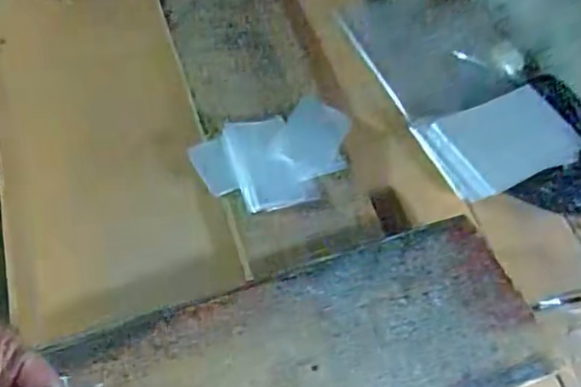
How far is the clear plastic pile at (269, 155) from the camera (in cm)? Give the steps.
Endpoints: (197, 174), (349, 121)
True size ≈ 18.4 cm
Size in pixels = √((349 − 197)² + (174 − 121)²) = 161 px
Focal length ≈ 550 px
Distance = focal length × true size ÷ size in pixels = 550 × 18.4 ÷ 161 = 62.9 cm
